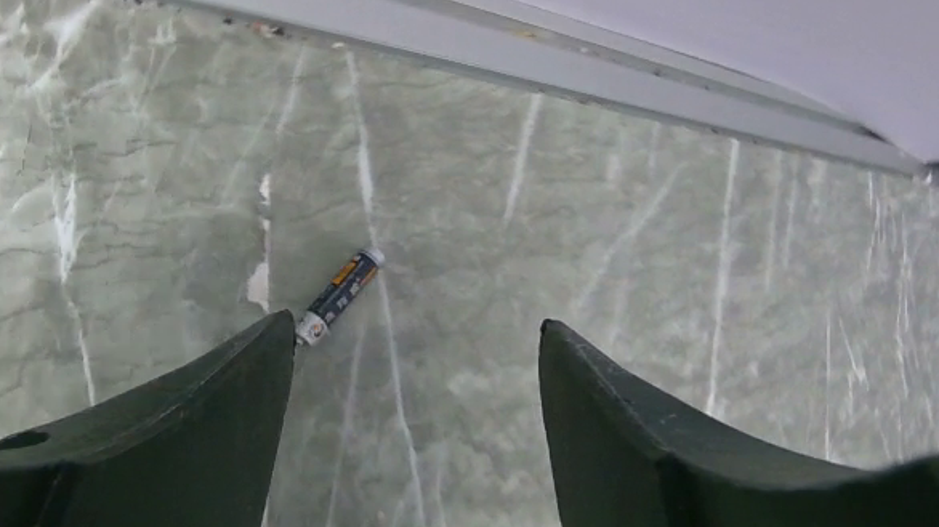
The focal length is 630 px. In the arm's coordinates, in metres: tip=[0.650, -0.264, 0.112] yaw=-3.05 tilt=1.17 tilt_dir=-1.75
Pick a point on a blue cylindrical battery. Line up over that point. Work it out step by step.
Blue cylindrical battery: pixel (362, 268)
Where the gripper would land: (298, 348)
Gap right in the image ≈ 0.021 m
Gap up in the image ≈ 0.030 m
Image right, in the arm's axes = (cos(yaw), sin(yaw)) = (cos(-3.05), sin(-3.05)) = (-0.996, -0.091)
Image up, in the arm's axes = (-sin(yaw), cos(yaw)) = (0.091, -0.996)
Move = gap right × image right + gap up × image up = 0.021 × (-0.996, -0.091) + 0.030 × (0.091, -0.996) = (-0.018, -0.032) m
New position = tip + move = (0.650, -0.264) + (-0.018, -0.032) = (0.632, -0.296) m
Distance to move = √((-0.018)² + (-0.032)²) = 0.037 m
Lined up already (within 0.02 m)? 0.037 ≥ 0.02, so no
